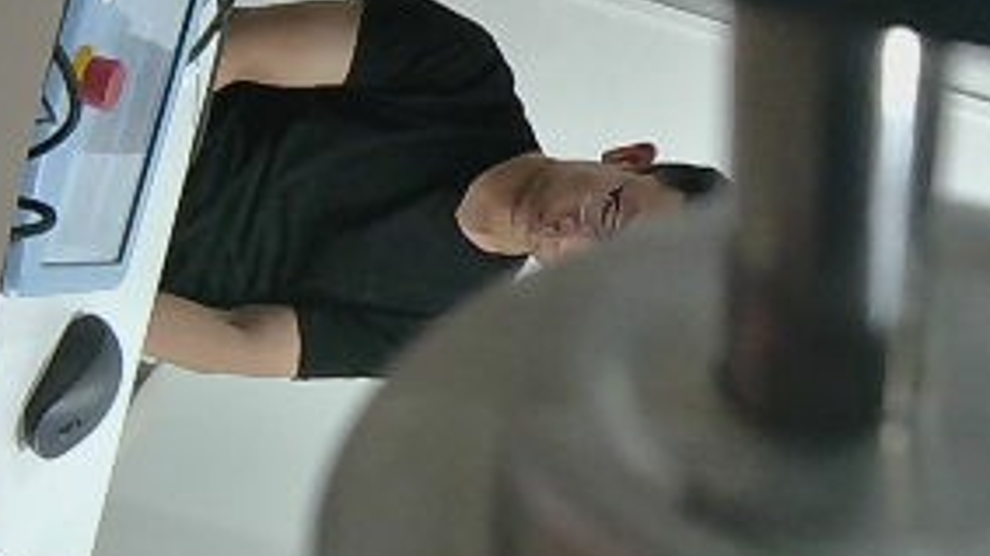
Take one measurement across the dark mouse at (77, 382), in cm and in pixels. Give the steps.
Actual span ≈ 9.4 cm
Endpoints: (39, 454), (107, 328)
Span in the image = √((107 − 39)² + (454 − 328)²) = 143 px
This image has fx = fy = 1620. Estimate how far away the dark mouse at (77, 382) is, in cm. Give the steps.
Distance = focal length × actual span / span in the image = 1620 × 9.4 / 143 = 106.5 cm
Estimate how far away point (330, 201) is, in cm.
186.1
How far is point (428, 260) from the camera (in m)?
1.917
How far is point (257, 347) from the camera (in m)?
1.865
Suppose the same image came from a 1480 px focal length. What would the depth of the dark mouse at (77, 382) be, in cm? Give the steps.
Distance = focal length × actual span / span in the image = 1480 × 9.4 / 143 = 97.3 cm
